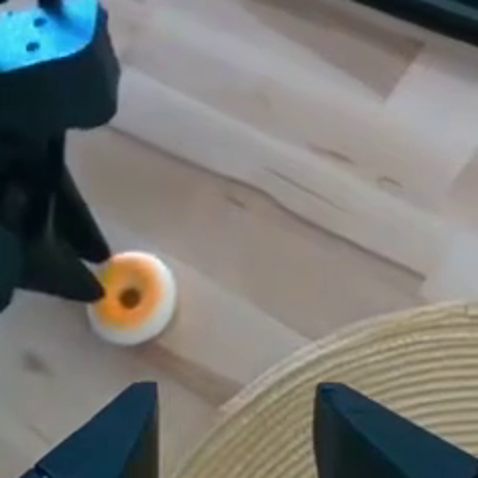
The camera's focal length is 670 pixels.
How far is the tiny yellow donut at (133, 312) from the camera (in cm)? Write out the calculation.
Physical size ≈ 5.0 cm
Edges: (122, 344), (144, 253)
Apparent size = sqrt((144 - 122)^2 + (344 - 253)^2) = 94 px
Distance = focal length * physical size / apparent size = 670 * 5.0 / 94 = 35.6 cm
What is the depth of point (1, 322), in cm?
38.4
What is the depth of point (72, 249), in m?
0.295
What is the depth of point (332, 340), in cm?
32.7
